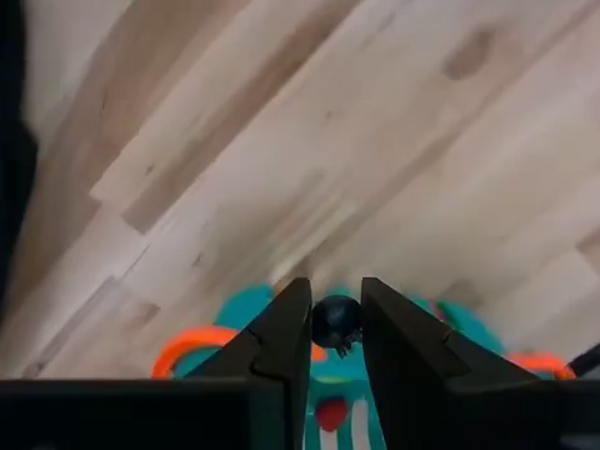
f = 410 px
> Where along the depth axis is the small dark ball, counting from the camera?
Approximately 4.4 inches.
